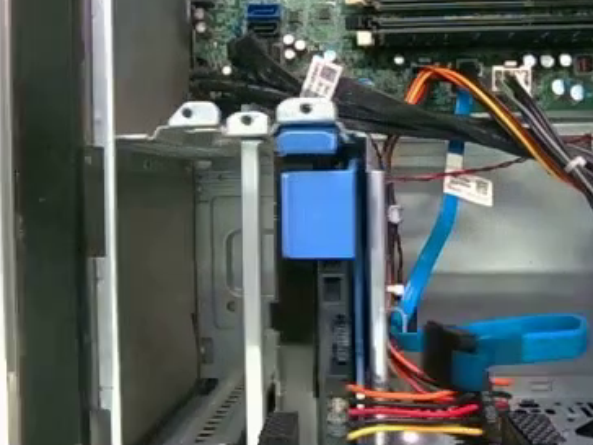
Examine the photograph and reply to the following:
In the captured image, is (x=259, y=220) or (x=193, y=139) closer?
(x=259, y=220)

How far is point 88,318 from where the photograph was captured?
7.60 inches

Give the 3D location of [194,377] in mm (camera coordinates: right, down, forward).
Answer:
(-51, 79, 343)

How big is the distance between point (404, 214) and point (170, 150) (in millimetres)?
140

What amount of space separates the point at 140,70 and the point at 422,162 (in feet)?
0.49

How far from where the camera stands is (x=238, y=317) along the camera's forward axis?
0.36 meters

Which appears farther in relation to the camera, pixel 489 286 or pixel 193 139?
pixel 489 286

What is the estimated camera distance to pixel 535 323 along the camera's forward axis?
8.64 inches

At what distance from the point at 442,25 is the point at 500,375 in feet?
0.61

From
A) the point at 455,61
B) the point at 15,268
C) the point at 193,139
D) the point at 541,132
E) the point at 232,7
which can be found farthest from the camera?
the point at 232,7

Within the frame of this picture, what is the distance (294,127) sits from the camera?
0.20 metres

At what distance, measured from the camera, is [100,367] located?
196 mm

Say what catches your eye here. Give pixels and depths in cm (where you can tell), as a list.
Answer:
- disk (320, 331): 20.1 cm
- blue data cable (496, 338)

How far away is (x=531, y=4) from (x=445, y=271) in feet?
0.47

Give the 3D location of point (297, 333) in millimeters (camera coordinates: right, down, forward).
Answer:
(1, 34, 202)

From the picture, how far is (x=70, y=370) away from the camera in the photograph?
0.625ft

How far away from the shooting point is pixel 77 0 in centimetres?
18.7

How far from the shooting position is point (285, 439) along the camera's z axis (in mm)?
140
